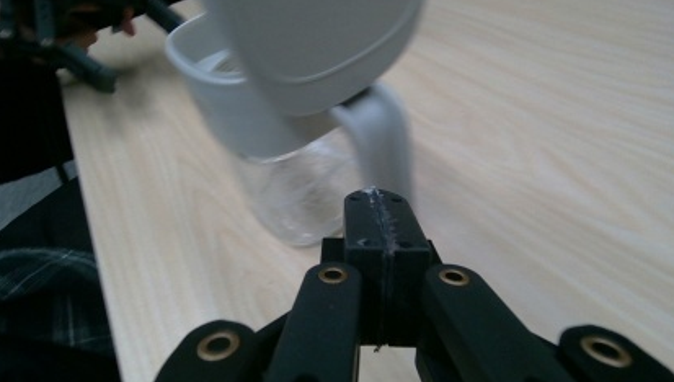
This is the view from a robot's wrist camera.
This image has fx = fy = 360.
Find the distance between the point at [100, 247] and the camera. 21.8 cm
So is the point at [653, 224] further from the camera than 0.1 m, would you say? yes
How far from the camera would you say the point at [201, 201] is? 23.1 cm
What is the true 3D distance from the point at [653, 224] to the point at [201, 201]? 25.3 cm
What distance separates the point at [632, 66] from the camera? 26.2 cm
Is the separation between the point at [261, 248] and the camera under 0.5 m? yes
